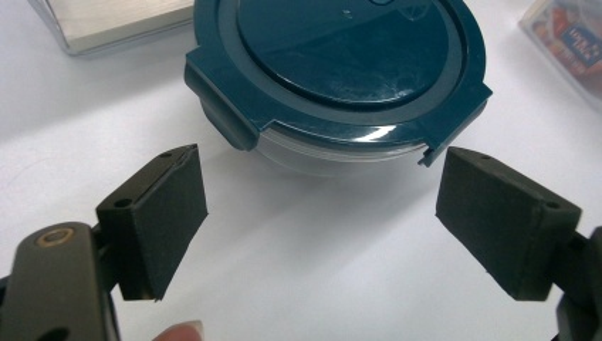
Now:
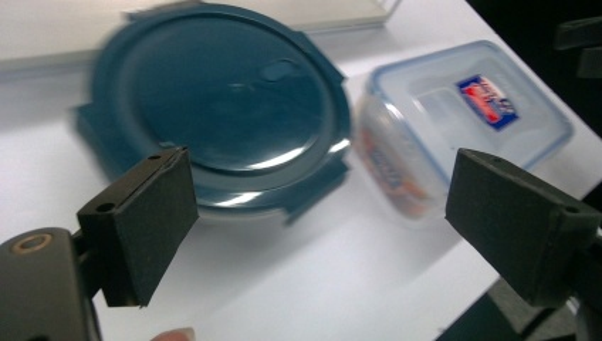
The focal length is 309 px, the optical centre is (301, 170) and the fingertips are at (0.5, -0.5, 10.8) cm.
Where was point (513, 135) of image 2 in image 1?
out of view
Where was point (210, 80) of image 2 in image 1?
[317, 9]
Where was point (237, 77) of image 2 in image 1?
[347, 3]
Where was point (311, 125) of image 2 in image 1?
[437, 48]
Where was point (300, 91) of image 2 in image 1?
[415, 11]
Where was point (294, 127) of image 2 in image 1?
[419, 51]
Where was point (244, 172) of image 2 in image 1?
[374, 105]
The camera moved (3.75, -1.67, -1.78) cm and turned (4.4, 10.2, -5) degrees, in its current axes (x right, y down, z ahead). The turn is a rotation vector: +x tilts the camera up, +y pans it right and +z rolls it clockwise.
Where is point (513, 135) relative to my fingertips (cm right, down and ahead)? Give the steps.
Same point in image 1: out of view, so can't triangulate
Depth: about 24.3 cm
Right of the camera: about 16.9 cm
Down from the camera: about -2.8 cm
From the fingertips = (right, down, depth) - fingertips = (16.9, -2.8, 24.3) - (0.5, -0.5, 10.8) = (16.4, -2.3, 13.5) cm
If I closed now, would that point be between the fingertips? no
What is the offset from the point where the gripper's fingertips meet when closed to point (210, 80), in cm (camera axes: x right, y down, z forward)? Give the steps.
Same point in image 1: (317, 9)
Lens distortion: small
Without the rotation = (317, 9) rotated by (-4.4, -10.2, 5) degrees = (275, 37)
Parallax in x = 275 - 210 = 65 px
Pixels from centre = 275 - 301 = -26 px
Depth = (focal length * move right - pixels from centre * move ahead) / parallax = (309 * 3.75 - (-26) * (-1.78)) / 65 = (1158.75 - 46.28) / 65 = 1112.47 / 65 = 17.1 cm
Right of the camera = (x - centre x) * depth / focal length = (210 - 301) * 17.1 / 309 = -5.0 cm
Down from the camera = (y - centre y) * depth / focal length = (80 - 170) * 17.1 / 309 = -5.0 cm
From the fingertips = (right, down, depth) - fingertips = (-5.0, -5.0, 17.1) - (0.5, -0.5, 10.8) = (-5.5, -4.5, 6.3) cm
If I closed now, would that point be between the fingertips? no
